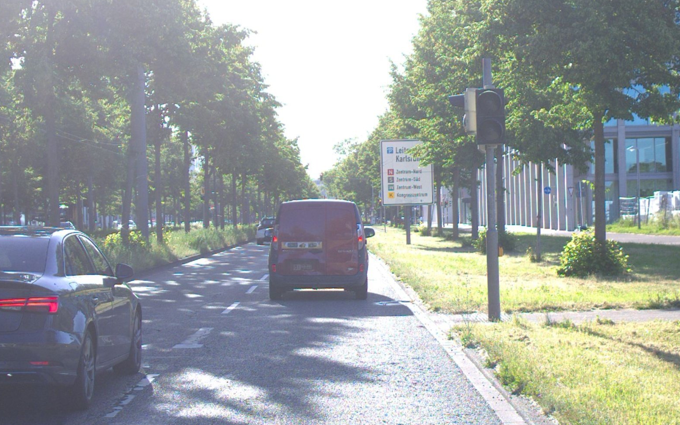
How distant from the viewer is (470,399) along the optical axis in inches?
491

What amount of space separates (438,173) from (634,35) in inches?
1483

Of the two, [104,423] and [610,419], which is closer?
[610,419]

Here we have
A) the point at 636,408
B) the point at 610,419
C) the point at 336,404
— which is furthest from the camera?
the point at 336,404

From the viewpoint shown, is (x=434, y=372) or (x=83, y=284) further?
(x=434, y=372)

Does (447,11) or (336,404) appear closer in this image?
(336,404)

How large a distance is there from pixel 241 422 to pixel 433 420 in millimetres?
1445

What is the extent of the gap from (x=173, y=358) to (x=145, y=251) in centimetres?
2582

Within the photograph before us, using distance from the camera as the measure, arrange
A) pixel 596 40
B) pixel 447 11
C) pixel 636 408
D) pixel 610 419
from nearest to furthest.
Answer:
pixel 610 419
pixel 636 408
pixel 596 40
pixel 447 11

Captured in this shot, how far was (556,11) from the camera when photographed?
3135 cm

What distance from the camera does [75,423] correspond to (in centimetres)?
1050

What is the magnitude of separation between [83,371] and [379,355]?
6.15 meters

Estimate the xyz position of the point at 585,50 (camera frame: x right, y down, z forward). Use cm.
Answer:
(491, -322, 2990)

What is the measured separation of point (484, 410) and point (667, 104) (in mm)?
20471

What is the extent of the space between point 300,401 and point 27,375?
3125 mm

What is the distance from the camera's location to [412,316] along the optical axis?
23462mm

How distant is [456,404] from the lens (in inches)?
481

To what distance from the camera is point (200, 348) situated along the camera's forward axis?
17.5 m

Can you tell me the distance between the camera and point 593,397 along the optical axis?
11366mm

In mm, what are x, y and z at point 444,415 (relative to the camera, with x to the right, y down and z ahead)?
(805, 1558, 11528)

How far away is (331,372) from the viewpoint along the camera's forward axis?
14610 mm

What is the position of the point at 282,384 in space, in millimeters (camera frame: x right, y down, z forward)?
(-529, 1563, 13686)

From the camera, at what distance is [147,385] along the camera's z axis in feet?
45.0
